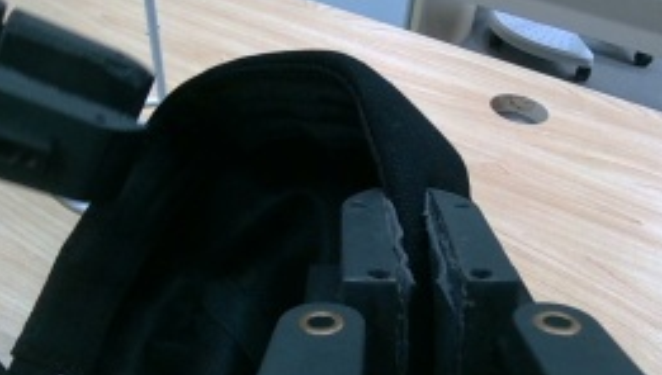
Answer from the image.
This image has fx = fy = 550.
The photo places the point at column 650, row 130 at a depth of 44.5 cm.
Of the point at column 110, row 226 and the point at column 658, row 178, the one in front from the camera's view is the point at column 110, row 226.
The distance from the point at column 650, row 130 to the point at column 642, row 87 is 151.1 cm.
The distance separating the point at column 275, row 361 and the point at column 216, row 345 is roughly 15.6 cm.
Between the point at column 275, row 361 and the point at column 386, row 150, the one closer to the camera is the point at column 275, row 361.
